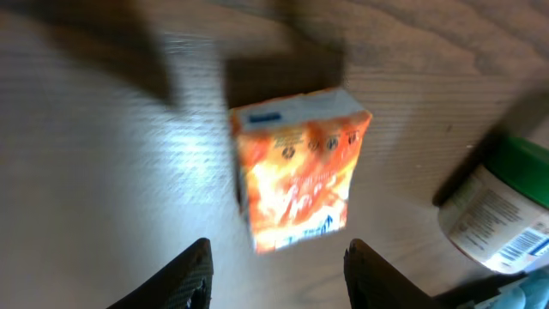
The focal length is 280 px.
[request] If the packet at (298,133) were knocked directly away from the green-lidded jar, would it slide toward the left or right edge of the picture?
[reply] Left
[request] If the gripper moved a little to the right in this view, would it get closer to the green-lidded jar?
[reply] Yes
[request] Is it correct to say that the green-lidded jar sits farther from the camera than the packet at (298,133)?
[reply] Yes
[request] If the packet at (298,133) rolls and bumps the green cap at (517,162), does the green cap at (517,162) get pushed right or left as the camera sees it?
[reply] Right
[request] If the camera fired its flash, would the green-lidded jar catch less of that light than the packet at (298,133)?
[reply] Yes
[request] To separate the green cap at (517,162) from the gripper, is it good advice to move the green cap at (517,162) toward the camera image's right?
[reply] Yes
